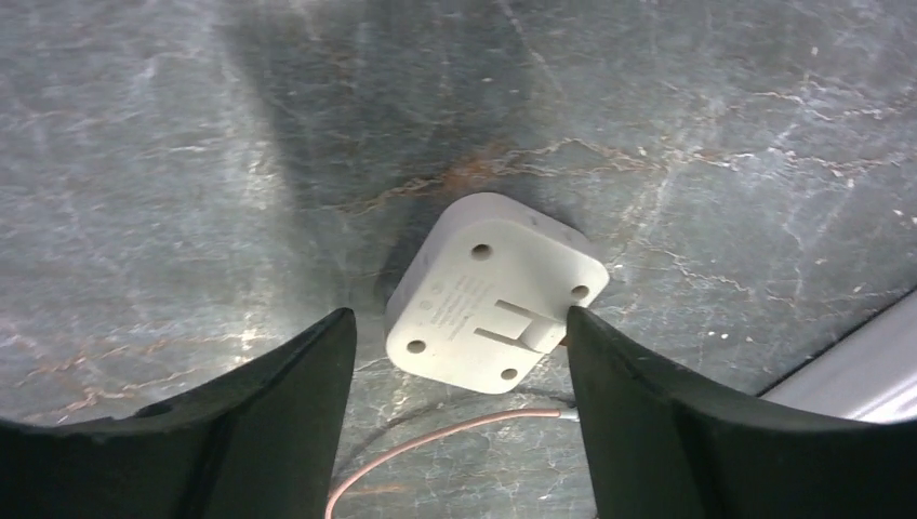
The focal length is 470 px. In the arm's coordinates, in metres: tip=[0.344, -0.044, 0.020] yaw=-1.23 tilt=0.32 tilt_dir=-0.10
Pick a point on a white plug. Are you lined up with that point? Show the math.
White plug: pixel (491, 285)
Spot straight below the gripper: (459, 319)
Offset right in the image ≈ 0.009 m
Offset up in the image ≈ 0.016 m
Image right, in the arm's axes = (cos(yaw), sin(yaw)) = (cos(-1.23), sin(-1.23)) = (0.334, -0.942)
Image up, in the arm's axes = (-sin(yaw), cos(yaw)) = (0.942, 0.334)
Move = offset right × image right + offset up × image up = 0.009 × (0.334, -0.942) + 0.016 × (0.942, 0.334) = (0.018, -0.003) m
Goal = tip + move = (0.344, -0.044) + (0.018, -0.003) = (0.362, -0.047) m
Length of the move = √(0.018² + (-0.003)²) = 0.018 m
Lined up (within 0.02 m)? 0.018 < 0.02, so yes
